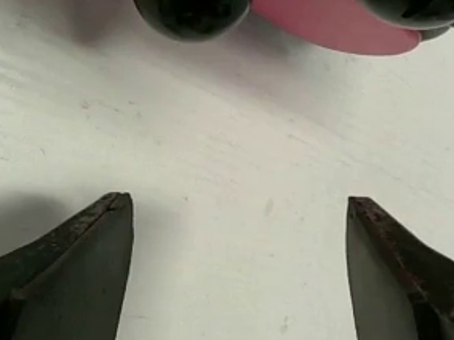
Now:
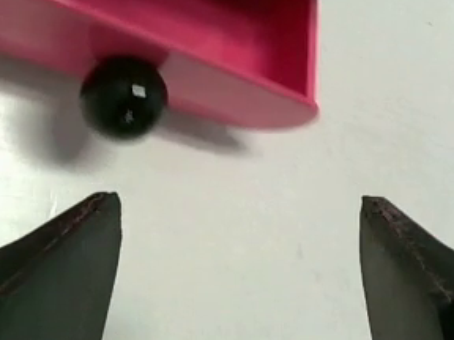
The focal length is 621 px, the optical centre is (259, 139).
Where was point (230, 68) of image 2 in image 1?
moved
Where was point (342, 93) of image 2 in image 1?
[375, 128]
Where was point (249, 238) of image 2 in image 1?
[233, 317]
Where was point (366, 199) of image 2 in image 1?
on the gripper
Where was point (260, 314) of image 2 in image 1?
out of view
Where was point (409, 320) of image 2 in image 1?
on the gripper
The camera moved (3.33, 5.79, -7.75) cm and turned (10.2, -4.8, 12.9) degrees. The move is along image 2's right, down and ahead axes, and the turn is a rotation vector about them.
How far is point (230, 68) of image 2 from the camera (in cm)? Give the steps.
In image 1: it moved, so can't triangulate
Depth ≈ 22.0 cm
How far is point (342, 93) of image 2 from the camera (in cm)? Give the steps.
In image 1: (375, 128)
Lens distortion: small
Without the rotation = (375, 128) rotated by (-10.2, 4.8, -12.9) degrees = (438, 207)
Parallax in y = 207 − 93 = 114 px
Pixels from centre = 207 − 139 = 68 px
Depth = (focal length × move down − pixels from centre × move ahead) / parallax = (621 × 5.79 − 68 × (-7.75)) / 114 = (3595.59 − (-527)) / 114 = 4122.59 / 114 = 36.2 cm
